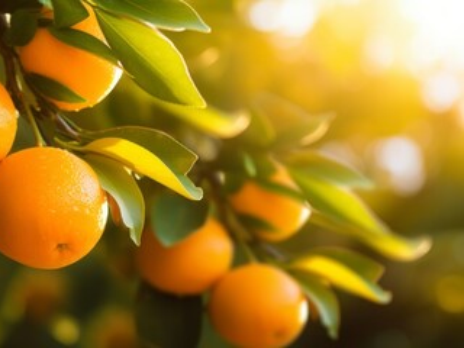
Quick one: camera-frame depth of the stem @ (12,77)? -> Around 79.5 centimeters.
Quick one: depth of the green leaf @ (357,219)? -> Around 96.8 centimeters.
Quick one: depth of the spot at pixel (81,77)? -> Around 78.2 centimeters.
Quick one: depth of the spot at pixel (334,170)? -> Around 99.2 centimeters.
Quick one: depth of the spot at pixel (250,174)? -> Around 97.4 centimeters.
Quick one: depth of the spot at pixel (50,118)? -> Around 80.3 centimeters.
